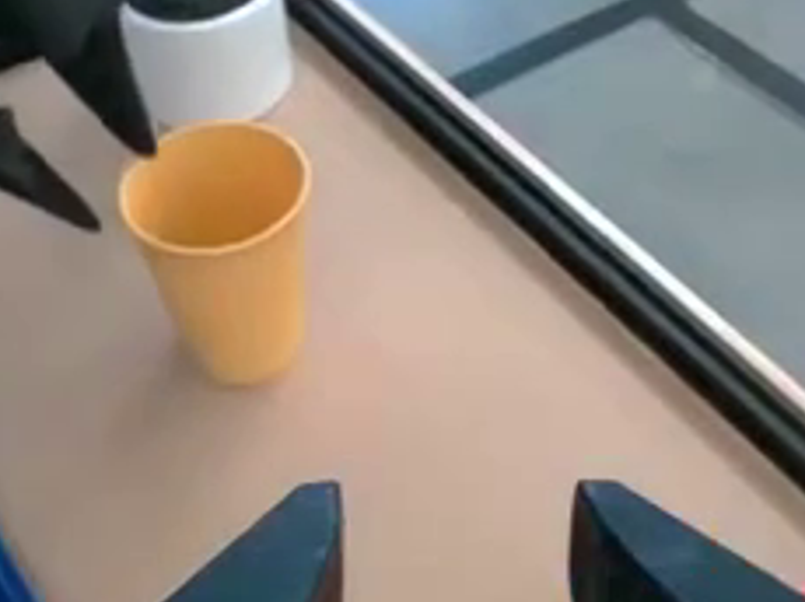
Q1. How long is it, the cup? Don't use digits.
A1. twelve centimetres

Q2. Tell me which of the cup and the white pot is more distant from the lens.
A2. the white pot

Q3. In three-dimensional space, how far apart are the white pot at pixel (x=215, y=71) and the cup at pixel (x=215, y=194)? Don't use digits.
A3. thirteen centimetres

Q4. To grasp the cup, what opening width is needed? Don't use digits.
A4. seven centimetres

